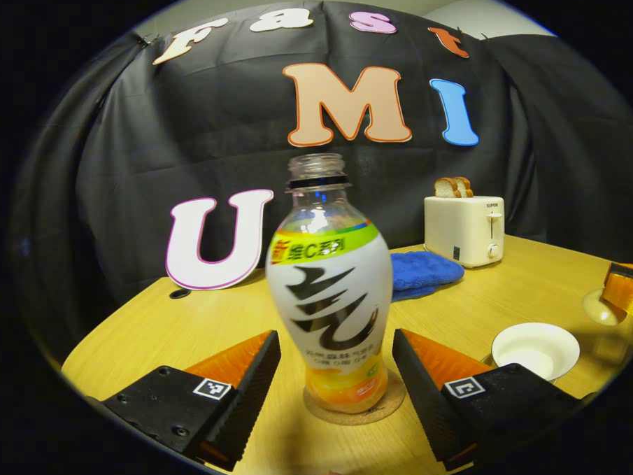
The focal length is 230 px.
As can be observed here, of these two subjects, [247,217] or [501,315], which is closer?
[501,315]

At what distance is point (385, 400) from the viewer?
0.13 m

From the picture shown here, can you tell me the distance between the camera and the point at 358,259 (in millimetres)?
87

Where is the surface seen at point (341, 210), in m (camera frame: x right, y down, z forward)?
(0.011, -0.013, 0.097)

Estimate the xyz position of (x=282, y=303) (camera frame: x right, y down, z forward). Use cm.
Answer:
(-1.5, 3.3, 9.4)

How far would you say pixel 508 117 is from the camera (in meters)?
0.48

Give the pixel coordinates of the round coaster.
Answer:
(357, 417)

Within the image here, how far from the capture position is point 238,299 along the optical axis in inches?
15.20

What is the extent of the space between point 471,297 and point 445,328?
0.333ft

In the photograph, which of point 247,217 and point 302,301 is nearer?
point 302,301

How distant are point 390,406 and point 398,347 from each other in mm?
66

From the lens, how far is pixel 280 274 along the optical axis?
0.298 feet

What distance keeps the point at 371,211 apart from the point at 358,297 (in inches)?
22.68

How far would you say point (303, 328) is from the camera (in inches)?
3.69

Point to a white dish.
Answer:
[535, 348]

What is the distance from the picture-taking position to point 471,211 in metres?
0.35

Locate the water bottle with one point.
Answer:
[330,289]

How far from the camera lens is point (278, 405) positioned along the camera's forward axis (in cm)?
13.9

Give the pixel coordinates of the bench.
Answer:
[183, 331]

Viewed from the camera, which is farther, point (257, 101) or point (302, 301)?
point (257, 101)

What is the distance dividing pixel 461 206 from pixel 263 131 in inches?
20.53
